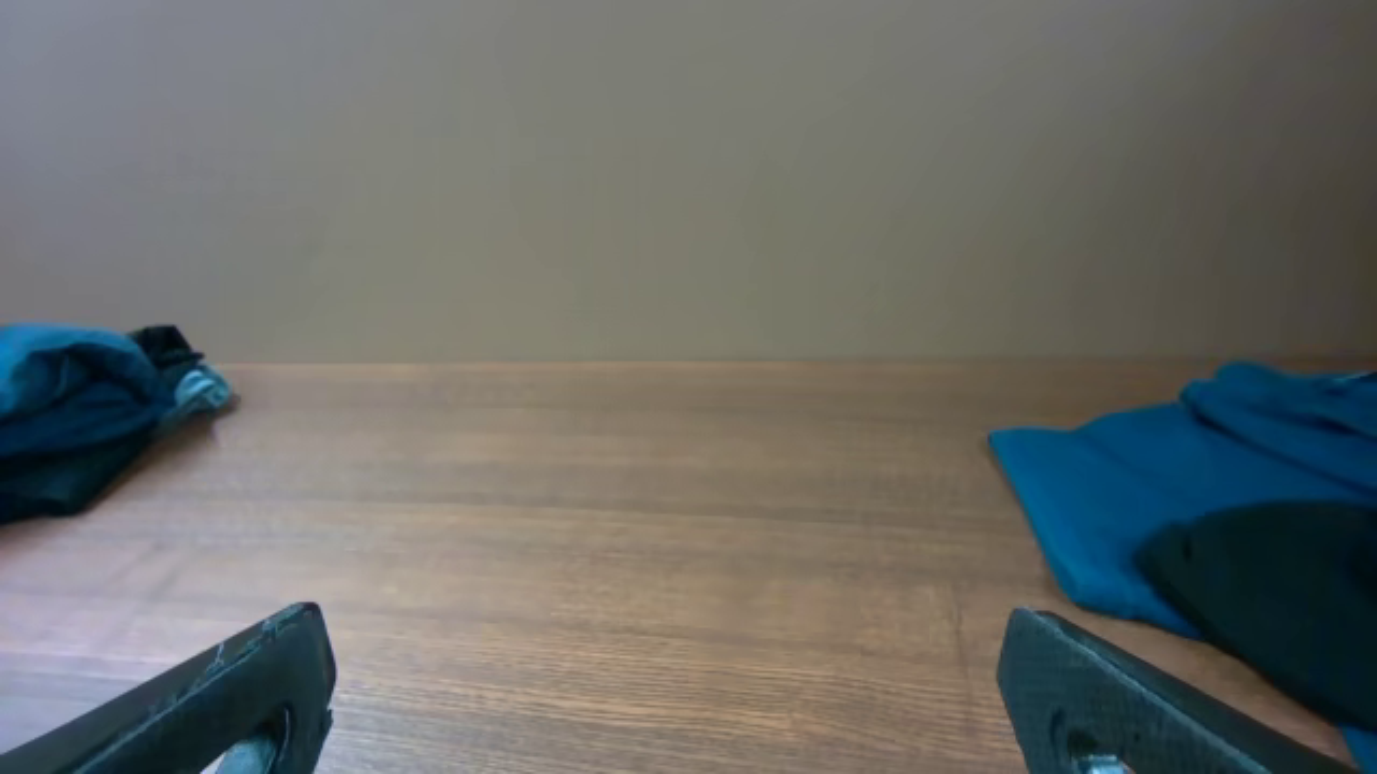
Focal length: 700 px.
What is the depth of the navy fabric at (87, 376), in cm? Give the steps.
True size ≈ 8.6 cm
Endpoints: (87, 330), (87, 446)
Apparent size = 446 - 330 = 116 px
Distance from the camera = focal length * true size / apparent size = 700 * 8.6 / 116 = 51.9 cm
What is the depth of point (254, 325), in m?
0.689
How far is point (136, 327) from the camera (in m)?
0.710
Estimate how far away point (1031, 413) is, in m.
0.510
